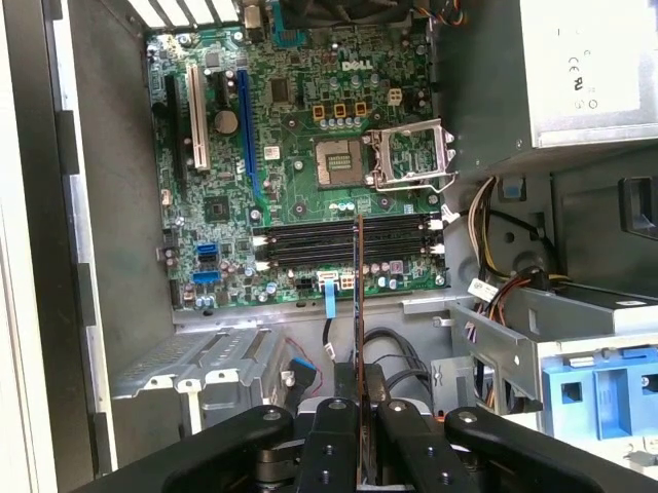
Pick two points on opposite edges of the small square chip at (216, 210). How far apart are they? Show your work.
Real span ≈ 2.1 cm
Endpoints: (215, 196), (217, 221)
Apparent span = sqrt((217 - 215)^2 + (221 - 196)^2) = 25 px
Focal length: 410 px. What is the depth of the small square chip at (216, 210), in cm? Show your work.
Depth = focal length * real span / apparent span = 410 * 2.1 / 25 = 34.4 cm
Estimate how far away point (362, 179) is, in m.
0.355
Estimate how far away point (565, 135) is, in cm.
21.8
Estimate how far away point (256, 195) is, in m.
0.354
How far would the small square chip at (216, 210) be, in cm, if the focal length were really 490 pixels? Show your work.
Depth = focal length * real span / apparent span = 490 * 2.1 / 25 = 41.2 cm
